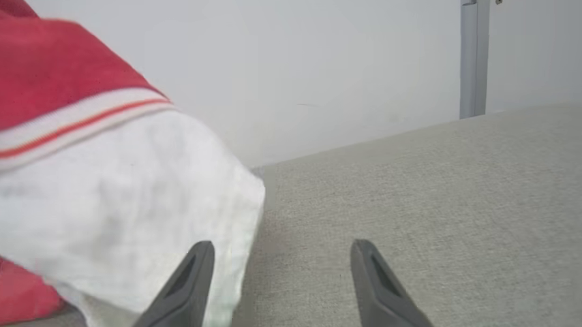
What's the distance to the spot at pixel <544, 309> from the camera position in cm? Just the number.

16.9

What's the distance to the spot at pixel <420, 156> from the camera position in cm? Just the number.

33.1

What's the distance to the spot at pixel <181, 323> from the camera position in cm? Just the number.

7.5

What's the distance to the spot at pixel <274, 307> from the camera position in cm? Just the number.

20.4

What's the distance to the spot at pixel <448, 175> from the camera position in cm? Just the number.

29.1

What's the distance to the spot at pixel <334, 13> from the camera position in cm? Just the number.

50.6

